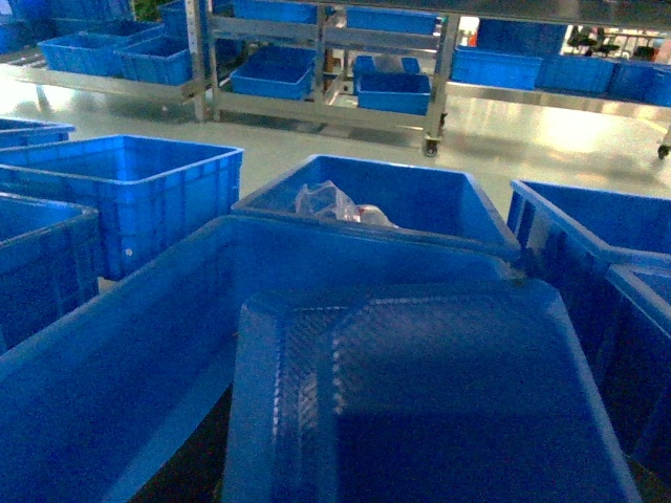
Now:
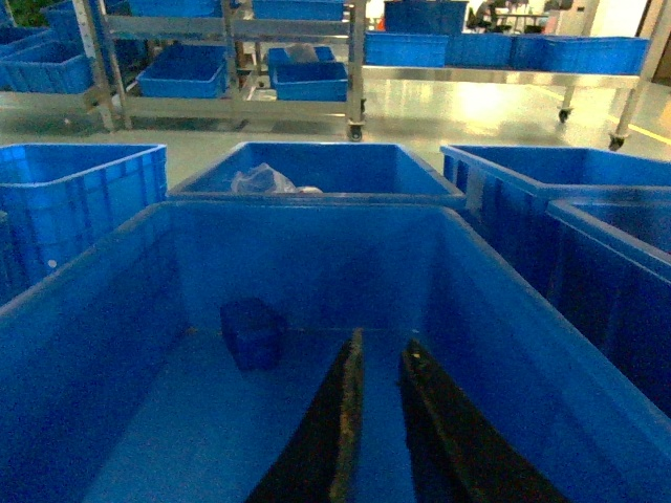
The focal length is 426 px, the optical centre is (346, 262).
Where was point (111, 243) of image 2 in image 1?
[177, 255]
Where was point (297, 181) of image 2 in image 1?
[359, 199]
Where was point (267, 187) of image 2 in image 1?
[329, 202]
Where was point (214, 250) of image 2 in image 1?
[268, 266]
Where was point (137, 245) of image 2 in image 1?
[200, 256]
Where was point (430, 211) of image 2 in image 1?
[480, 258]
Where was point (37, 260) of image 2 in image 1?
[117, 248]
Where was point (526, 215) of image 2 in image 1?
[585, 273]
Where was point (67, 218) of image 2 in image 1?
[147, 213]
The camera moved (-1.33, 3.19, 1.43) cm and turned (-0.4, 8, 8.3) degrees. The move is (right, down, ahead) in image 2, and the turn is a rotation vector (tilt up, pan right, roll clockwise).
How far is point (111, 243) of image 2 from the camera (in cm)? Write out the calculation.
Match in image 1: (177, 255)
Lens distortion: small
Without the rotation = (177, 255) rotated by (0.4, -8, -8.3) degrees = (104, 282)
Parallax in y = 282 - 243 = 39 px
Pixels from centre = 282 - 262 = 20 px
Depth = (focal length × move down - pixels from centre × move ahead) / parallax = (426 × 3.19 - 20 × 1.43) / 39 = (1358.94 - 28.6) / 39 = 1330.34 / 39 = 34.1 cm
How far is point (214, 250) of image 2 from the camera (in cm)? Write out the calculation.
Match in image 1: (268, 266)
Lens distortion: small
Without the rotation = (268, 266) rotated by (0.4, -8, -8.3) degrees = (206, 279)
Parallax in y = 279 - 250 = 29 px
Pixels from centre = 279 - 262 = 17 px
Depth = (focal length × move down - pixels from centre × move ahead) / parallax = (426 × 3.19 - 17 × 1.43) / 29 = (1358.94 - 24.31) / 29 = 1334.63 / 29 = 46.0 cm
